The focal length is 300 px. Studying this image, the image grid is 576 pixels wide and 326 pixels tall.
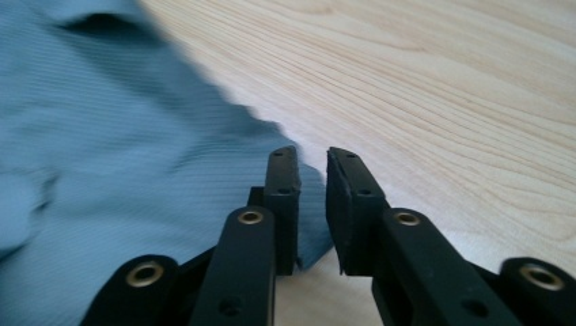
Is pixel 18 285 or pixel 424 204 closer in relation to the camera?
pixel 18 285

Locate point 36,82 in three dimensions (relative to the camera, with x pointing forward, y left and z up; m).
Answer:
(0.162, 0.139, 0.045)

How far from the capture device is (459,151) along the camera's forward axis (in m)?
0.152

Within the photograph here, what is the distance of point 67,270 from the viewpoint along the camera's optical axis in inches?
4.11

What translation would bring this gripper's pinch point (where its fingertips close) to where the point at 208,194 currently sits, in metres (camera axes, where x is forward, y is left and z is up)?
(0.013, 0.042, -0.007)

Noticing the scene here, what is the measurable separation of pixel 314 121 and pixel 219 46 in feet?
0.249

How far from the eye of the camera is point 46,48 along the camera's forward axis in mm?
173

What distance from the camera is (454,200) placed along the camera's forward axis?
0.461 ft

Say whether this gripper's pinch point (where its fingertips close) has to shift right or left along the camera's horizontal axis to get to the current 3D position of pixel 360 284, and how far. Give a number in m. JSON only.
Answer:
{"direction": "right", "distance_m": 0.022}

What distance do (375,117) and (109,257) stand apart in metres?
0.138

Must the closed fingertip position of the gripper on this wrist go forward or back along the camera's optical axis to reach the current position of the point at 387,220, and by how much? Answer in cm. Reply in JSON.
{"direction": "back", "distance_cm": 4.2}

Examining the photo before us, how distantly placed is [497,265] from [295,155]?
4.13 inches

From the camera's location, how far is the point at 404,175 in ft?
0.476

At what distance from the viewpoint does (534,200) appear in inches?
5.58

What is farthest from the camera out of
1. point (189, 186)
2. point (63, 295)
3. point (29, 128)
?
point (29, 128)

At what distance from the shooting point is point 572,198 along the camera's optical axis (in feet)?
0.468

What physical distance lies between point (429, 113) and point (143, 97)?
15.7 centimetres

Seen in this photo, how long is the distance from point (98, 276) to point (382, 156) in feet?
0.430

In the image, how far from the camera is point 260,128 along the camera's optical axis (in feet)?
0.505

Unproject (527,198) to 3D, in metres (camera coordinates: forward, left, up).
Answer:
(0.142, -0.116, -0.018)

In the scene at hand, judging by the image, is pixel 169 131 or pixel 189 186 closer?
pixel 189 186

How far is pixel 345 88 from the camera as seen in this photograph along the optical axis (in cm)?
16.7

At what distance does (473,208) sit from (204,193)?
0.124 meters

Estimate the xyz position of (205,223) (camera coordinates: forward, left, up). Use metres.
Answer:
(0.118, 0.033, -0.024)

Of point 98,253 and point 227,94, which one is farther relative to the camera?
point 227,94

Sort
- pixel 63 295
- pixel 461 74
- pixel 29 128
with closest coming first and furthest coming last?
pixel 63 295, pixel 29 128, pixel 461 74

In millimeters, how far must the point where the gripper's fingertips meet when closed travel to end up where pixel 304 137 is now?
44
